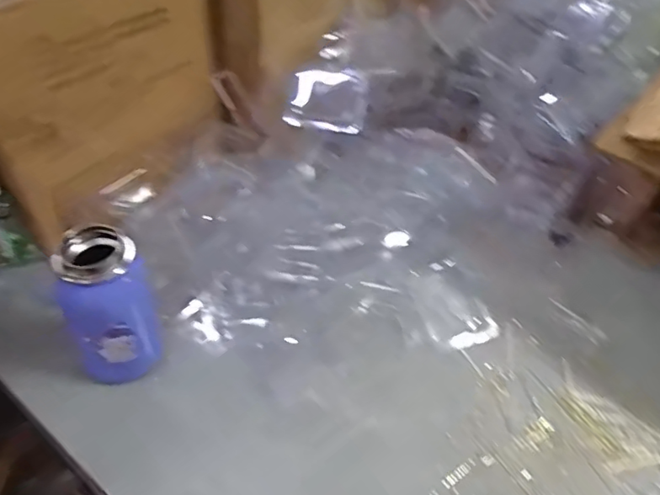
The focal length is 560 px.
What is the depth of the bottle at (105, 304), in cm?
48.1
